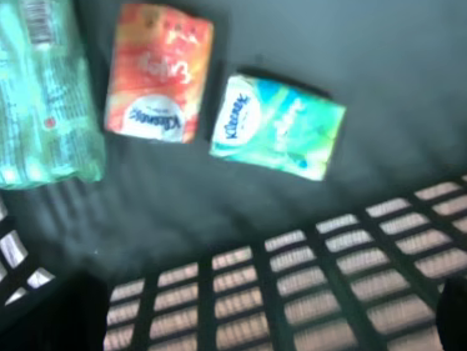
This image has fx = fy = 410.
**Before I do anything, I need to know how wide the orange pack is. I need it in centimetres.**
The real width of the orange pack is roughly 5.4 cm.

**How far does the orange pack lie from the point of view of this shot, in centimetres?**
From the viewpoint of this photo, the orange pack is 23.6 cm away.

